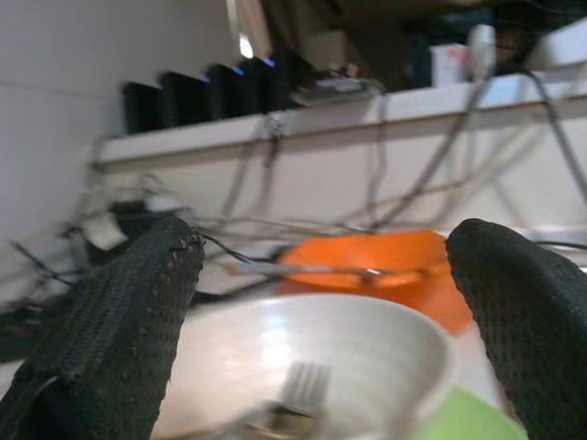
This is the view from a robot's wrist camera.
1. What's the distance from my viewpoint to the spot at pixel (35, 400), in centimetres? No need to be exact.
5cm, roughly.
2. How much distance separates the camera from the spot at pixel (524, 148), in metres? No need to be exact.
Estimated at 0.53m.
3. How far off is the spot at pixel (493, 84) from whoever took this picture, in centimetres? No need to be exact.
Maybe 50cm.
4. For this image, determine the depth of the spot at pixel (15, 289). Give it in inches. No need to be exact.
The camera is 23in from the spot at pixel (15, 289).
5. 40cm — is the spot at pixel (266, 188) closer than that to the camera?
no
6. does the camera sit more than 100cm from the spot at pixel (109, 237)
no
